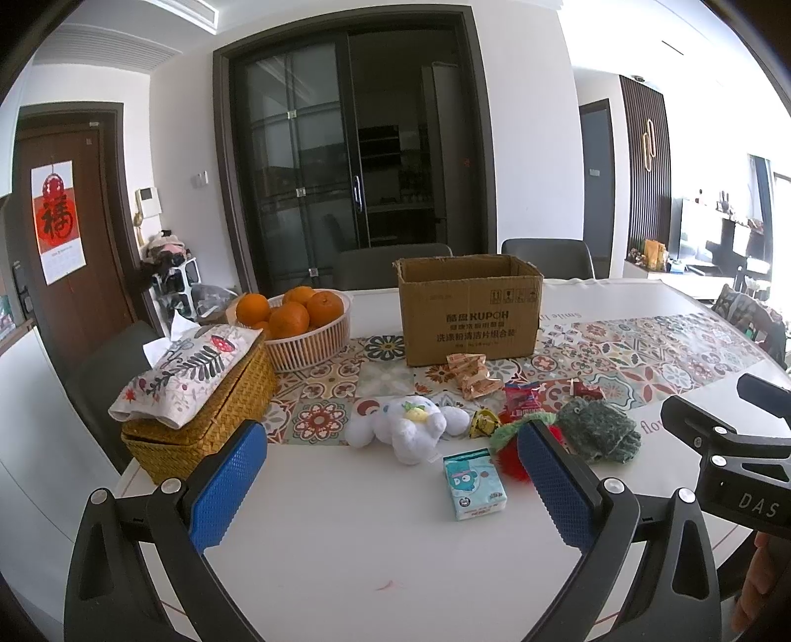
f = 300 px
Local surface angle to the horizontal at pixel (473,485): 1 deg
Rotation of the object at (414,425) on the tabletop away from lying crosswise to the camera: 4 deg
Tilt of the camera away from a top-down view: 64 deg
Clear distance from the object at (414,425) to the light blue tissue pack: 0.016 metres
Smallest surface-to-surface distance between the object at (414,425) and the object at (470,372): 0.057 metres
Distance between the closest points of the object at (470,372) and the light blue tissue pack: 0.122 metres
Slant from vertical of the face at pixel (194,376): 32 deg
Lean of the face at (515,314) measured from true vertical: 1 deg
